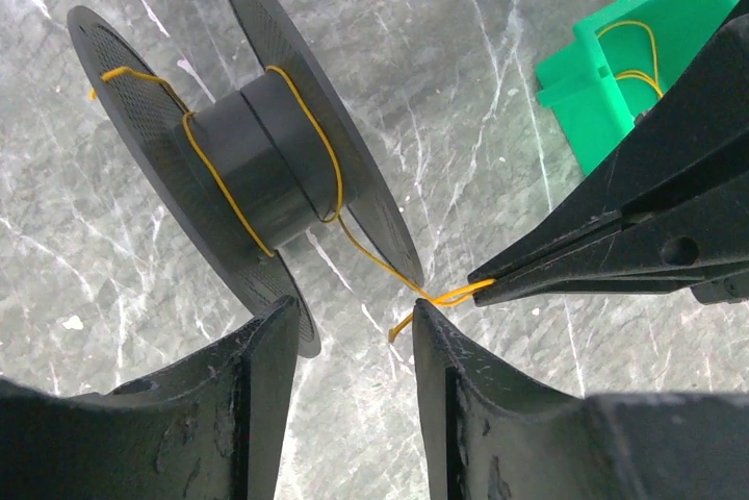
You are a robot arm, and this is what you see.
Q: If a printed copy of the photo were rotated by 180 degrees twice, where would the spool at <256, 135> be, left or right?
A: Left.
Q: Were the spool at <256, 135> exchanged with an item placed at the very middle of the picture, in which direction, left or right, would the item be carried?
A: Left.
